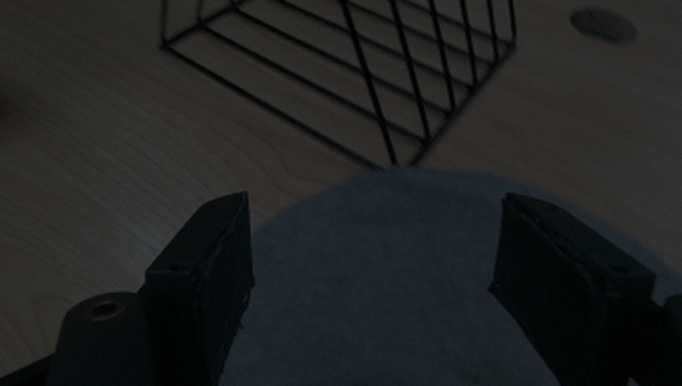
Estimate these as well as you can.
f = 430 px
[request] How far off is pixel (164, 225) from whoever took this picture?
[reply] 20.9 centimetres
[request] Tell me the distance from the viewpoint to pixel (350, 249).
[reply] 20.2 centimetres
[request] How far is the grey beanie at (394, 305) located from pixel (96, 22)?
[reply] 29.0 centimetres
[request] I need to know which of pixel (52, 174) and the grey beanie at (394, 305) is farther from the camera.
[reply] pixel (52, 174)
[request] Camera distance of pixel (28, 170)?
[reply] 22.6 centimetres
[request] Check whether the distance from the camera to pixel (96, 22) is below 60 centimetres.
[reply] yep
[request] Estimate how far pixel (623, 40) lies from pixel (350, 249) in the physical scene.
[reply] 27.7 centimetres
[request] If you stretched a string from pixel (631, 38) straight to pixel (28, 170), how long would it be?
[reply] 40.9 centimetres
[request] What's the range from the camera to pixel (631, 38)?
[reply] 32.4 centimetres
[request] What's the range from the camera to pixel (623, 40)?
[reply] 32.3 centimetres
